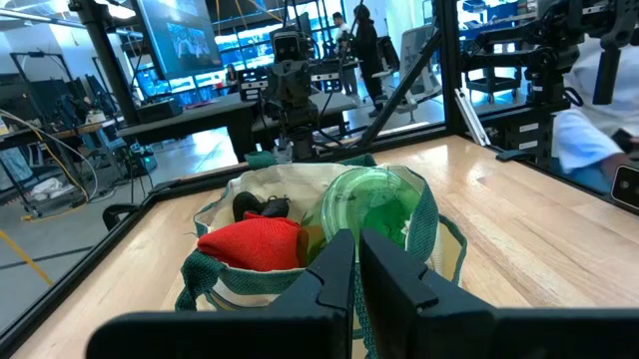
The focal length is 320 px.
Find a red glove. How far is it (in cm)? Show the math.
Position in the image: (253, 244)
Opposite edges: (205, 235), (298, 248)
Size in the image = sqrt((298 - 205)**2 + (248 - 235)**2) = 94 px
True size ~ 5.6 cm
Distance = focal length * true size / size in the image = 320 * 5.6 / 94 = 19.1 cm
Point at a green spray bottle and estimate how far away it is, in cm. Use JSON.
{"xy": [371, 203], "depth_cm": 18.2}
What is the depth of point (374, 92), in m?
4.080
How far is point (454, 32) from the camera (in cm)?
69.2
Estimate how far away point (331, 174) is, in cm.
27.3
